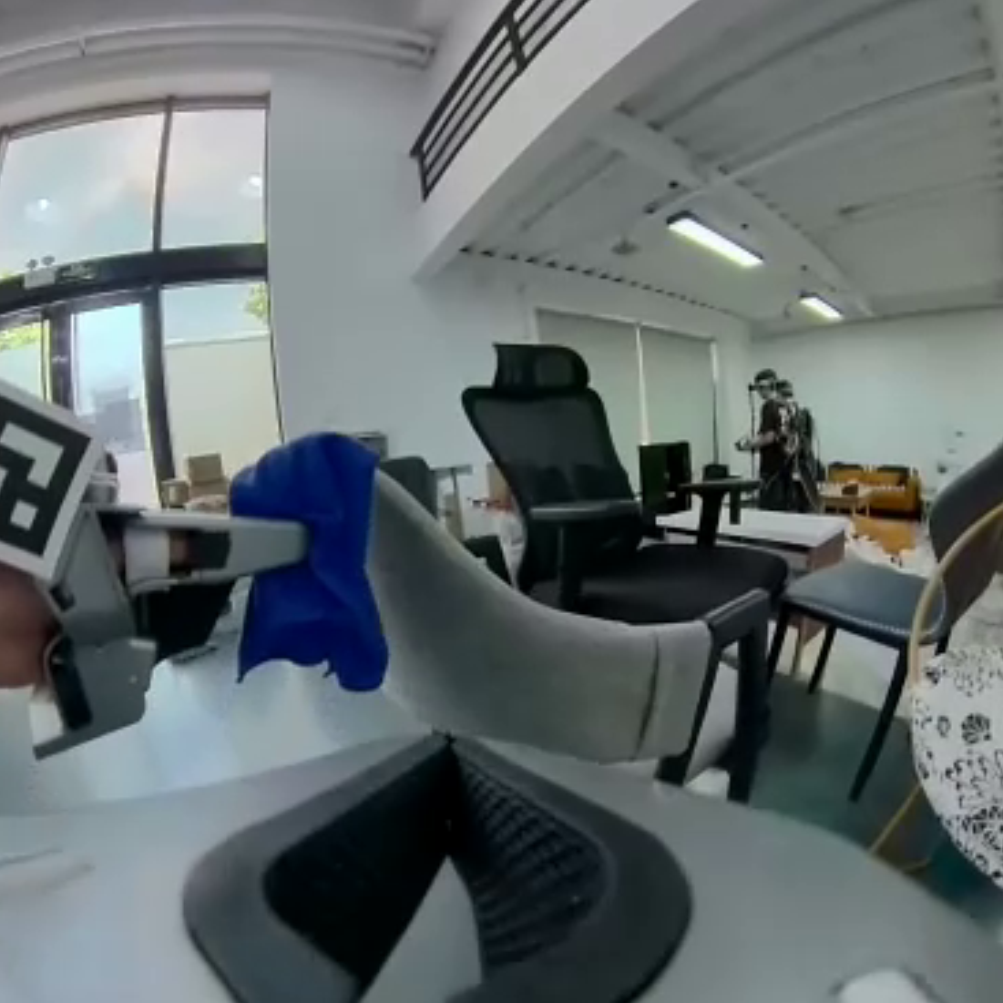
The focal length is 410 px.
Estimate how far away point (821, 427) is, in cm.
412.5
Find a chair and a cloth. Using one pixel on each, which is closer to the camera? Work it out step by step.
Chair: pixel (526, 629), depth ≈ 28.5 cm
Cloth: pixel (315, 564), depth ≈ 23.9 cm
Comparison: 23.9 < 28.5
Closer to the camera: cloth
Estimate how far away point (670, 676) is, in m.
0.282
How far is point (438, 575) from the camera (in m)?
0.295
